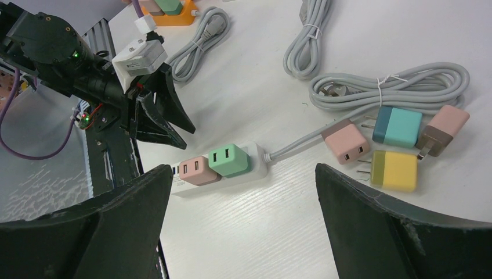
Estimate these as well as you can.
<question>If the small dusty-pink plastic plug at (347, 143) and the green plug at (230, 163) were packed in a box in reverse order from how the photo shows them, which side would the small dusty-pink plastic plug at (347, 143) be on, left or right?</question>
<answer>Left</answer>
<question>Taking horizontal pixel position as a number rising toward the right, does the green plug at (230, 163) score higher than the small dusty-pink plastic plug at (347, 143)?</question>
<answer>No</answer>
